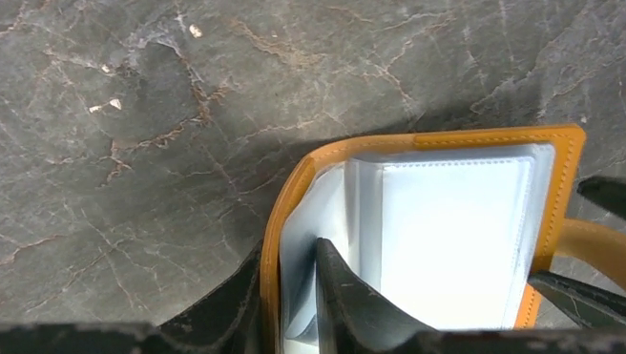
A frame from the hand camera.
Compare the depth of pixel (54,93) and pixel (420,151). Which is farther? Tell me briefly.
Of pixel (54,93) and pixel (420,151), the one sitting further away is pixel (420,151).
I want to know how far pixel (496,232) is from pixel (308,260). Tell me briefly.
The straight-line distance between pixel (496,232) and pixel (308,260) is 71 millimeters.
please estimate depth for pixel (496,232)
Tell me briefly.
Pixel (496,232) appears at a camera distance of 152 millimeters.
